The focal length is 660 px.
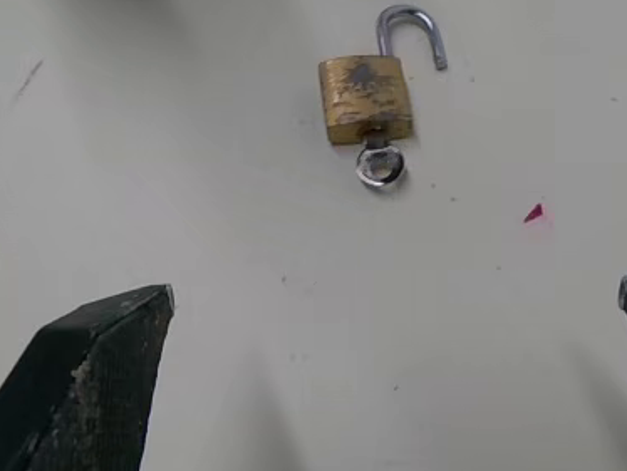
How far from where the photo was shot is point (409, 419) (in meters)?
0.143

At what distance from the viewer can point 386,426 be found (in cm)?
14.3

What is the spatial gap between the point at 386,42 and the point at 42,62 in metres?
0.107

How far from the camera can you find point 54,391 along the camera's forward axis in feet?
0.220

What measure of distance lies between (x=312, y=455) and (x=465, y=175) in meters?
0.083

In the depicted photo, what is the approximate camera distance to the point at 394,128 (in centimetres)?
18.1

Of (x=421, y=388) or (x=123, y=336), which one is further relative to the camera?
(x=421, y=388)

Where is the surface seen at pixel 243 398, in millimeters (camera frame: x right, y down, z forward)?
(-15, 36, 147)

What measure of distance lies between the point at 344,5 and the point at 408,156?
0.061 metres

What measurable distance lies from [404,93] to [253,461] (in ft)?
0.342

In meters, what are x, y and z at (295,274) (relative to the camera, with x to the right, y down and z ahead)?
(-0.004, 0.010, 0.165)

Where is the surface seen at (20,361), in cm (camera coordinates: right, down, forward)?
(-3.2, 1.4, 7.4)

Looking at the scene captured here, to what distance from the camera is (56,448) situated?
0.211 ft

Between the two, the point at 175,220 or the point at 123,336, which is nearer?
the point at 123,336

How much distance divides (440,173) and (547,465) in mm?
80

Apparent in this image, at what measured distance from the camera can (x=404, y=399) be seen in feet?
0.477

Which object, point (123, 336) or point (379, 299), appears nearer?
point (123, 336)

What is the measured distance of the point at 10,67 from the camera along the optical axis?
0.208 metres

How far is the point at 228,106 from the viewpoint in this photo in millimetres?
194

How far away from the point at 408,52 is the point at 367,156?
0.042 m

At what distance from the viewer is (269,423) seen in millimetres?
145
